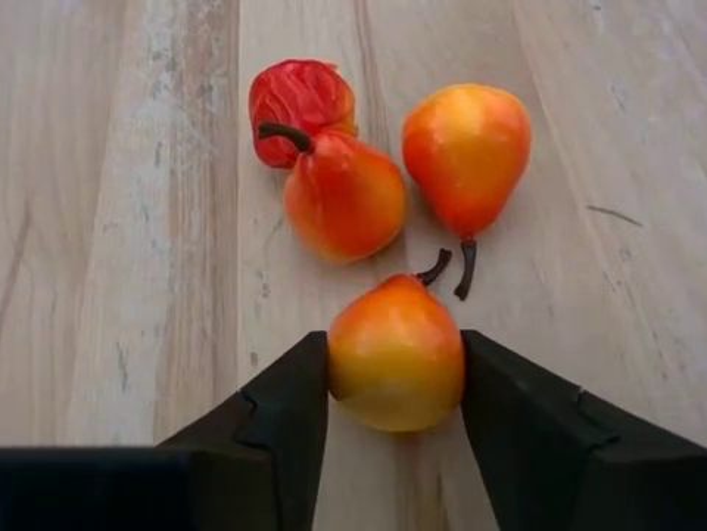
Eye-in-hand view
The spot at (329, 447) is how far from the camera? 111 mm.
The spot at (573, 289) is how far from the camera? 119 mm.
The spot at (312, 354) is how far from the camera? 91 mm.
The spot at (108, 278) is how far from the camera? 137 mm.
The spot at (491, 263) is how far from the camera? 125 mm.
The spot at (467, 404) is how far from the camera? 97 mm.
